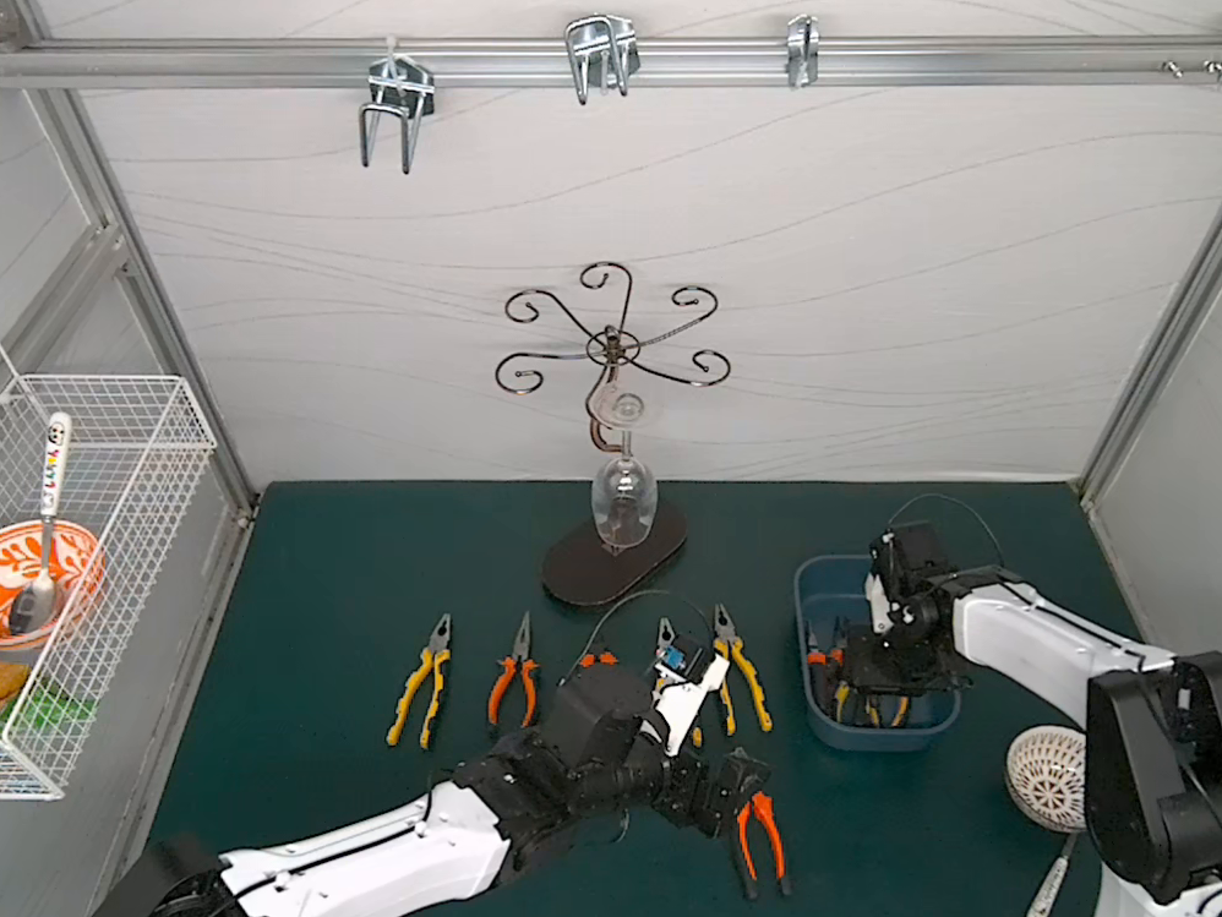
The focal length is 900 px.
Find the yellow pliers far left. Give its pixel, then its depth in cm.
(435, 659), 104.3 cm
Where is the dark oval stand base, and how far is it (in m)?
(583, 573), 1.120 m
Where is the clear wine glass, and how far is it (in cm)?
(622, 501), 97.7 cm
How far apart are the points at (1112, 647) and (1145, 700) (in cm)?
6.5
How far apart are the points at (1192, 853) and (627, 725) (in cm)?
35.4
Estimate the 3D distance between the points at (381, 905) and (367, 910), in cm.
1.3
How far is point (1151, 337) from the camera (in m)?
1.099
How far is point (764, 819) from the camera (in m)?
0.921
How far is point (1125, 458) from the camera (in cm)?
121.1
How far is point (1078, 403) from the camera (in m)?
1.184
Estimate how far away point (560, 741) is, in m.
0.640
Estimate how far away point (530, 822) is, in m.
0.605
